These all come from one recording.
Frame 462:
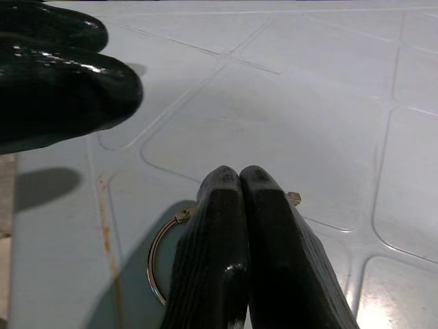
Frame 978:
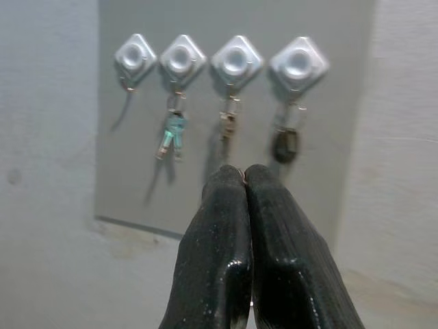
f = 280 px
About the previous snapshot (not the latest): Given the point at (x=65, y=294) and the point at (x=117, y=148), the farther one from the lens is the point at (x=117, y=148).
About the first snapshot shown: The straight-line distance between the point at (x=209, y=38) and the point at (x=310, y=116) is 104 mm.
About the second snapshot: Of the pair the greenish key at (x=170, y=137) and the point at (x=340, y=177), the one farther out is the greenish key at (x=170, y=137).
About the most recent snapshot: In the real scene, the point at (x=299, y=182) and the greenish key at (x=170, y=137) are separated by 148 mm, point to point.
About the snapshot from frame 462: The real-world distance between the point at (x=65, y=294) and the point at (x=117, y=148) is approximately 66 mm.
